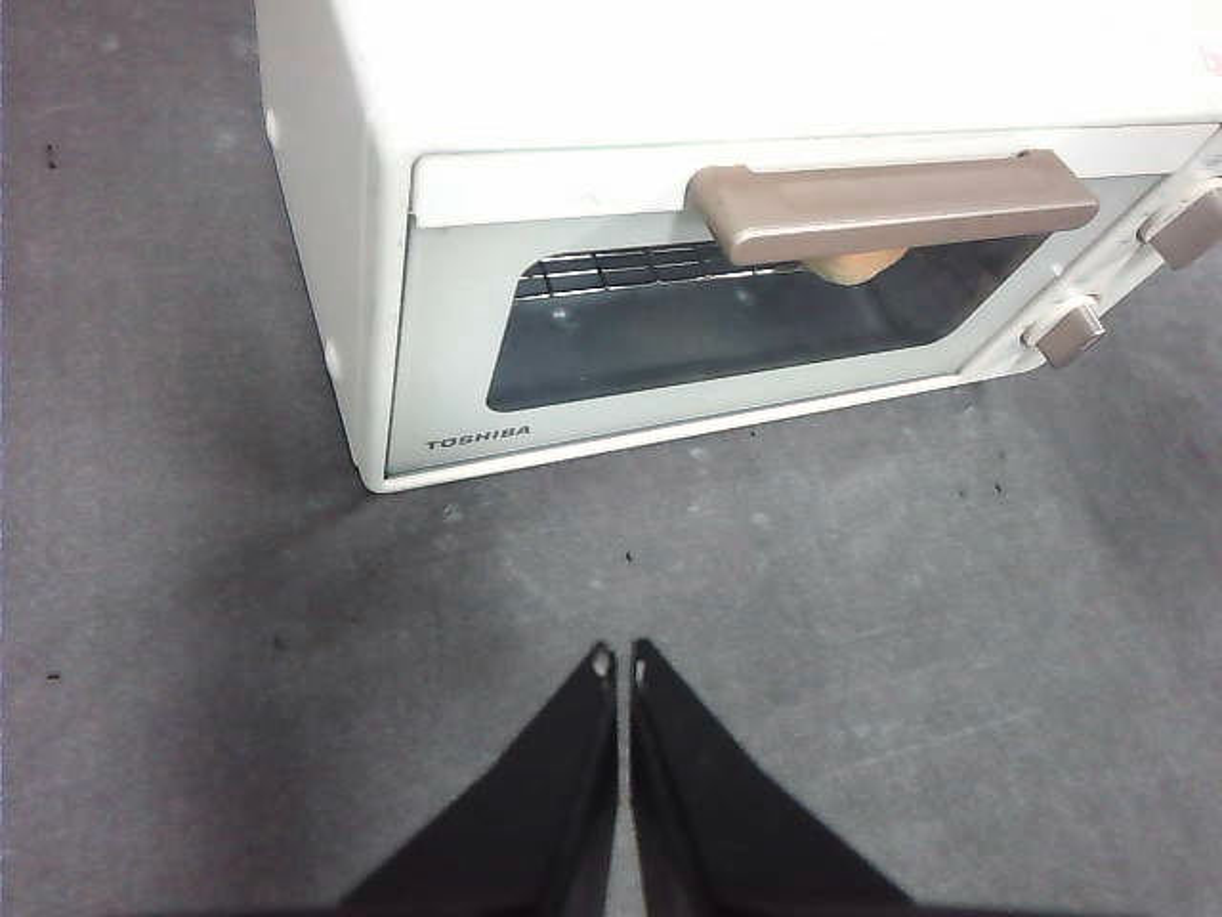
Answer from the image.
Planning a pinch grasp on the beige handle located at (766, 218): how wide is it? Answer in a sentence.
It's about 1 inch across.

